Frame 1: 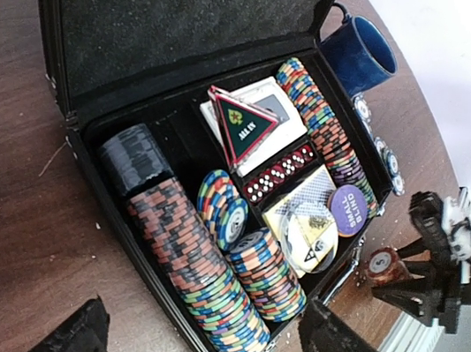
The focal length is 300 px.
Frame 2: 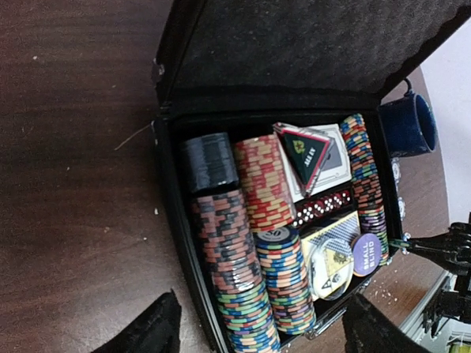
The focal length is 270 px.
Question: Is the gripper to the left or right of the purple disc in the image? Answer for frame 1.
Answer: Left.

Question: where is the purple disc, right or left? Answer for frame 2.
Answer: Right.

